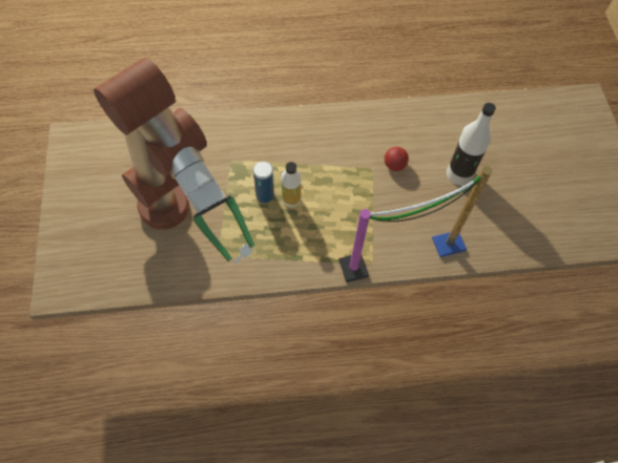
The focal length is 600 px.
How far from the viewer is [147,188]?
1.469 metres

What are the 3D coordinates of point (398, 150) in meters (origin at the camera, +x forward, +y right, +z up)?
(1.675, 0.250, 0.225)

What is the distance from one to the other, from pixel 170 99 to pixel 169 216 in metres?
0.513

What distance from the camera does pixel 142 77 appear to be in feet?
3.666

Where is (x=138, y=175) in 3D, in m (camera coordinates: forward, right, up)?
(1.437, -0.406, 0.132)

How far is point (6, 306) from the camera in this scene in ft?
7.676

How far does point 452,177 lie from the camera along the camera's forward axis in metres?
1.704

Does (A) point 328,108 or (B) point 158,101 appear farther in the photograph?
(A) point 328,108

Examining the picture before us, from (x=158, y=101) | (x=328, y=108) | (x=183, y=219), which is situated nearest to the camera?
(x=158, y=101)

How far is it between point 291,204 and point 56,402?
4.005ft

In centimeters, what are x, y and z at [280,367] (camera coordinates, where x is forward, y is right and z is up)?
(225.2, -10.7, -50.8)

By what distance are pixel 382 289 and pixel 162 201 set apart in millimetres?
1123

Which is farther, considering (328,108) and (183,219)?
(328,108)

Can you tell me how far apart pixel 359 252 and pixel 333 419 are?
93.4 centimetres

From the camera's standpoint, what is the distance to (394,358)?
2277 millimetres

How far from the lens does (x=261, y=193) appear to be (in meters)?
1.627

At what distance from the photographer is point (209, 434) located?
2.140 metres

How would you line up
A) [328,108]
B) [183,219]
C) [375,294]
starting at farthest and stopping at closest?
[375,294]
[328,108]
[183,219]

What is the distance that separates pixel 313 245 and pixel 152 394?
0.989 meters

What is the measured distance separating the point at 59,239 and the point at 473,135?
43.99 inches

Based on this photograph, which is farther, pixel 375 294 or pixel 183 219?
pixel 375 294

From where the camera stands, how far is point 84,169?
5.620ft

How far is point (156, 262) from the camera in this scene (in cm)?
158.6
